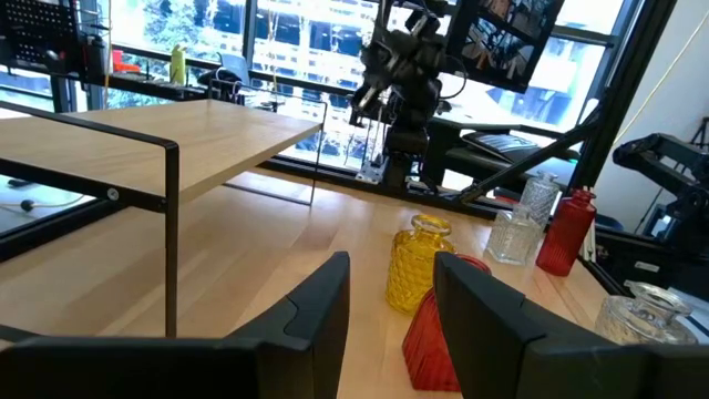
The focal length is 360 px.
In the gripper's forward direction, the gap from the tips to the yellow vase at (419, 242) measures 9.4 in.
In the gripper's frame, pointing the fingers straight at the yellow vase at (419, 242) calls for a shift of 2.1 in to the right and 4.3 in down.
